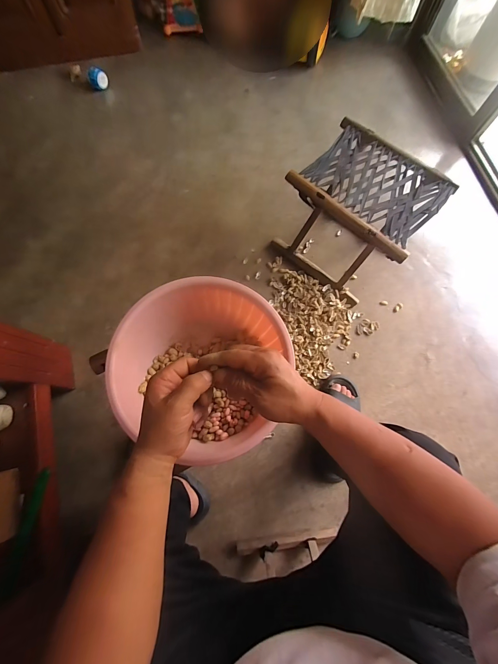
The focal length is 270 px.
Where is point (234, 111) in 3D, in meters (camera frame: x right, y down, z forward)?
(-0.059, -0.867, 1.079)

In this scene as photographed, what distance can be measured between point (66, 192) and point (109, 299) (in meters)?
0.446

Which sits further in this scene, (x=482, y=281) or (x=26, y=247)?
(x=482, y=281)

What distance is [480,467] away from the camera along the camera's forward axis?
0.748 metres

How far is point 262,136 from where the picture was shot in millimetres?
1064

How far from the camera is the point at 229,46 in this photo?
1091 mm

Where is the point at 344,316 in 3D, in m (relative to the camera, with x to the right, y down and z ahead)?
(0.306, -0.049, 0.879)

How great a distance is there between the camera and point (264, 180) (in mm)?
1021

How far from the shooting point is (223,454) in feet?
1.389

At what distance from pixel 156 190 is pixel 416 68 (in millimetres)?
1153

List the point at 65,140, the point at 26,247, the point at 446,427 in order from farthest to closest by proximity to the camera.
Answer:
the point at 65,140, the point at 26,247, the point at 446,427

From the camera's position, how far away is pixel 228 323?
56.5 cm

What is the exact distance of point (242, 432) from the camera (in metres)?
0.467

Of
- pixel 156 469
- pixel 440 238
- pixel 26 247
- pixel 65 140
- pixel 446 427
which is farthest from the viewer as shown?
pixel 440 238

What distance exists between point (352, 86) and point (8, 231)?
1435 mm

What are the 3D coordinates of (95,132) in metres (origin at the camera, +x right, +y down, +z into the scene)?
(-0.598, -0.773, 1.052)

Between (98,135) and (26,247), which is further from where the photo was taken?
(98,135)

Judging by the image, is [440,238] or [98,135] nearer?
[98,135]

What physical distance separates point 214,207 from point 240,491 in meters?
0.932

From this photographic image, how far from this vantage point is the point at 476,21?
1105 mm

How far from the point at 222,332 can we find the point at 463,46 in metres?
1.628

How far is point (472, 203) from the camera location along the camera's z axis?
3.544ft

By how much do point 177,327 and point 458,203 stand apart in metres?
1.262
